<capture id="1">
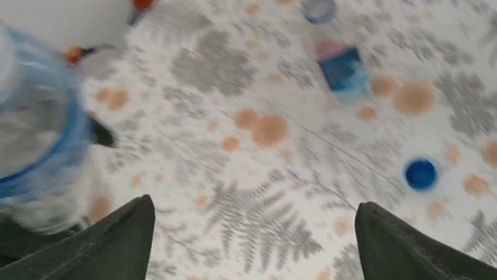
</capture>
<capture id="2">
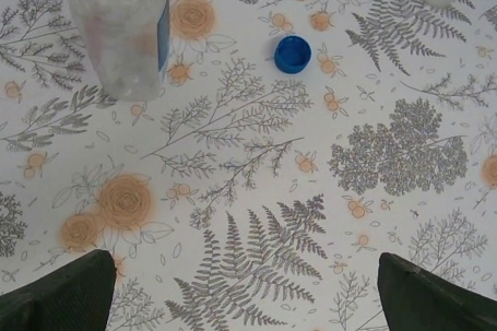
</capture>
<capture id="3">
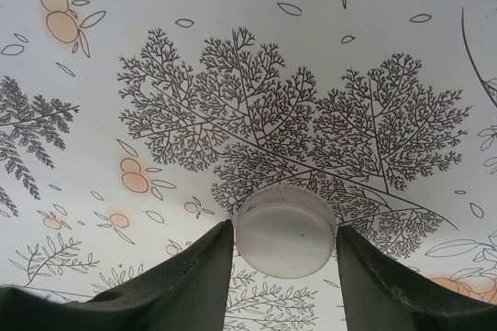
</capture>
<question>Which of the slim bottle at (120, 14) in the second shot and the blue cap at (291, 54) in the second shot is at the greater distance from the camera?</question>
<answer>The blue cap, it's more distant.</answer>
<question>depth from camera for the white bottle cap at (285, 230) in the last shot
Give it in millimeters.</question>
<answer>135 mm or so.</answer>
